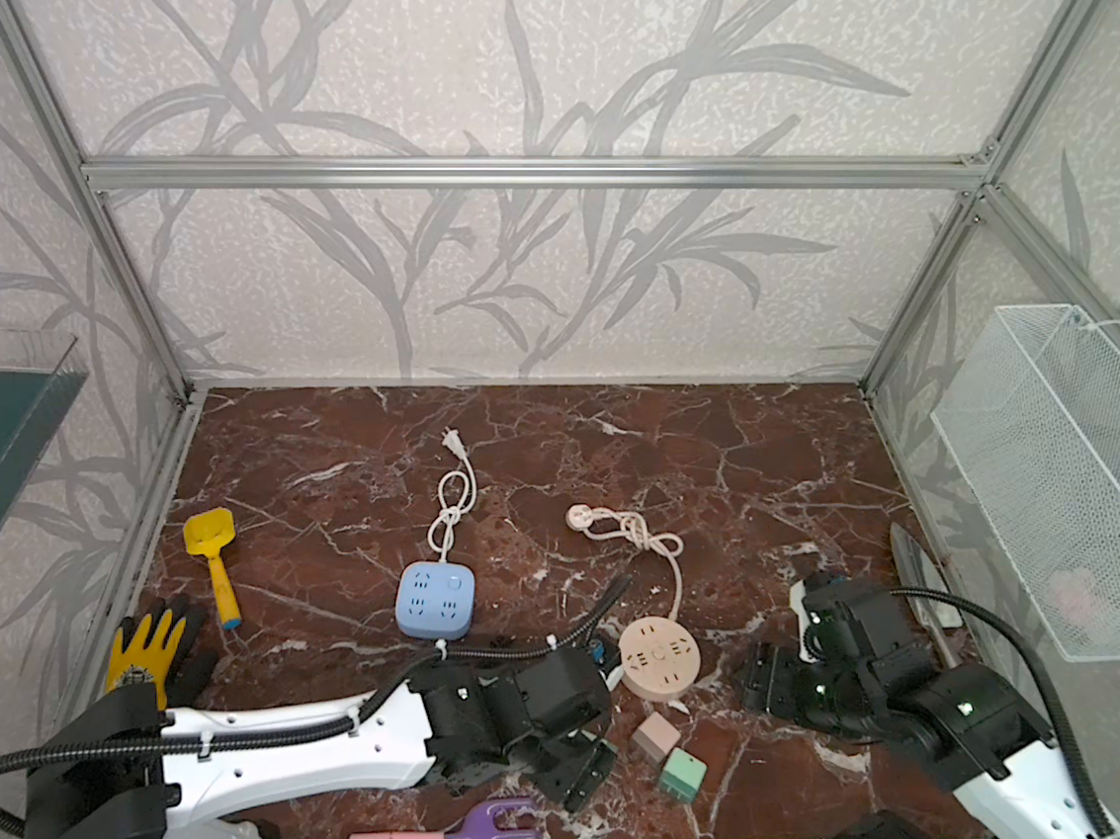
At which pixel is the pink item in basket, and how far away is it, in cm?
(1070, 590), 76.1 cm
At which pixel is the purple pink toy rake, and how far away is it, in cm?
(479, 836), 78.2 cm
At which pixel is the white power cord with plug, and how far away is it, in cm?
(457, 489), 109.6 cm
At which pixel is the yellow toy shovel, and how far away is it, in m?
(207, 533), 1.028 m
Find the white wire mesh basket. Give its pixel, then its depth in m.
(1109, 557), 0.782 m
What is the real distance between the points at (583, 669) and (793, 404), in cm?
80.3
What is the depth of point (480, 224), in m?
1.055
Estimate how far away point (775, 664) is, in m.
0.676
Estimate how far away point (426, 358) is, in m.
1.249
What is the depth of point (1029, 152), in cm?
92.6
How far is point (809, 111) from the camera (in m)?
0.936
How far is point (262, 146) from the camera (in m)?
0.958
